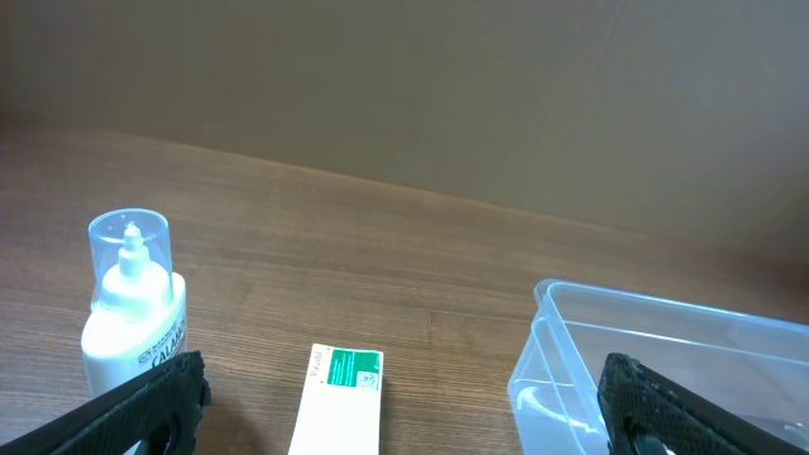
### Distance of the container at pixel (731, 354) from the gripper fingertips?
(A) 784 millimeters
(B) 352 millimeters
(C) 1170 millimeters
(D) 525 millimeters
(B)

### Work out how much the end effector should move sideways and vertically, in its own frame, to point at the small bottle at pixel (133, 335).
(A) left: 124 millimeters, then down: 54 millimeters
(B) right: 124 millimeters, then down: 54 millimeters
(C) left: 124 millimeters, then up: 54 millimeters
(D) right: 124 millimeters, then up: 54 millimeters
(A)

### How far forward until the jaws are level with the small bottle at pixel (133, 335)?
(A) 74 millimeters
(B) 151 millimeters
(A)

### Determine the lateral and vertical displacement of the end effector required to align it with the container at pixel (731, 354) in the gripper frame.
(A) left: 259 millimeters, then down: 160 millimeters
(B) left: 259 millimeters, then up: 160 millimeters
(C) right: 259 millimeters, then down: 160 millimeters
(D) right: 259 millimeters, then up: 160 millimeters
(C)

